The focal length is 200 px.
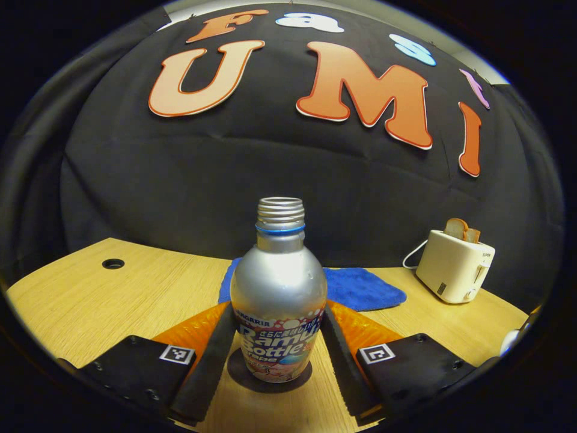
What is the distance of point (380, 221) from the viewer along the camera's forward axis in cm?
42.6

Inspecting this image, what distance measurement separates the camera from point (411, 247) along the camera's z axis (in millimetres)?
477

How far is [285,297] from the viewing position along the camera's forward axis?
94 millimetres

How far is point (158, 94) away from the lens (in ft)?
0.942

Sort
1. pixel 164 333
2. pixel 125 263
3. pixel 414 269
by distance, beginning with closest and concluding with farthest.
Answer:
pixel 164 333 → pixel 125 263 → pixel 414 269

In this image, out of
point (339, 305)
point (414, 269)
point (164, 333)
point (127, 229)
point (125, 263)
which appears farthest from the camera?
point (414, 269)

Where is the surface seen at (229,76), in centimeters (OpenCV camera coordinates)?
(-12.1, -35.3, 30.1)

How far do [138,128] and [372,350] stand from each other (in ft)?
1.781

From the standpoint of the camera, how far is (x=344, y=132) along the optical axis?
1.167 ft

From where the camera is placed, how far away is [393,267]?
19.19 inches

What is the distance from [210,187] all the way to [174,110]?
0.226 metres

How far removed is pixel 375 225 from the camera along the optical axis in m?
0.428

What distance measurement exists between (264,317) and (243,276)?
1.19 inches

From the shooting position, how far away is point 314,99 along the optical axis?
0.329 metres

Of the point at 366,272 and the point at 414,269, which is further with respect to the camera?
the point at 414,269

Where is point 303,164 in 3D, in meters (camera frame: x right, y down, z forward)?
(0.031, -0.117, 0.368)

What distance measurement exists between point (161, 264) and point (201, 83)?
455mm

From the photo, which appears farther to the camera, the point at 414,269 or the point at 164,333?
the point at 414,269

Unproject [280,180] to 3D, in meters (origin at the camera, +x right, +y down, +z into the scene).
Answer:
(-0.015, -0.081, 0.371)

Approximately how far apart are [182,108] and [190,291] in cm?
41.3

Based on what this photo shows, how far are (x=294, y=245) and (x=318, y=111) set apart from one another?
1.163ft

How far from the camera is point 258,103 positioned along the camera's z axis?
32.3 centimetres

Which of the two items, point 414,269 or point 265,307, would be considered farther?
point 414,269
